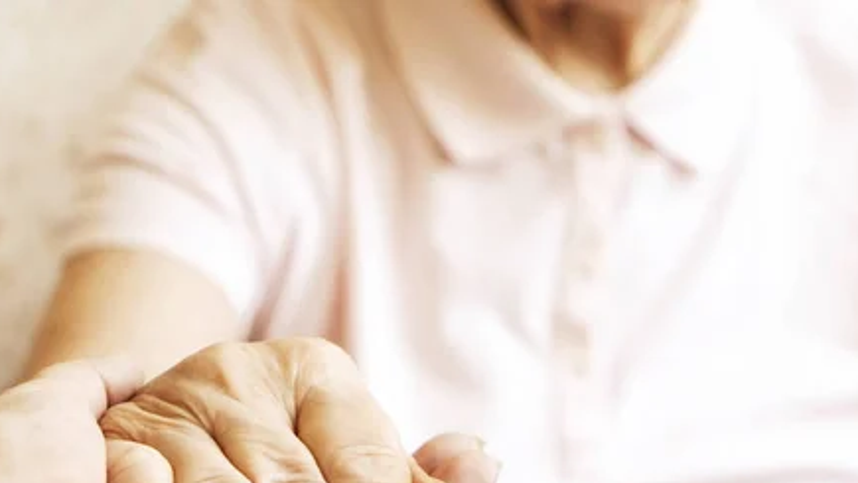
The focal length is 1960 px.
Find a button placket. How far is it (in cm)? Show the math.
Location: (586, 298)
Edge pixels: (574, 472), (598, 125)
Size in the image = √((598 − 574)² + (472 − 125)²) = 348 px
True size ≈ 16.5 cm
Depth = focal length × true size ÷ size in the image = 1960 × 16.5 ÷ 348 = 92.9 cm
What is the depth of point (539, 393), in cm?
91.8
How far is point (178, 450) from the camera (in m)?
0.716
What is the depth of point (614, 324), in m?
0.941
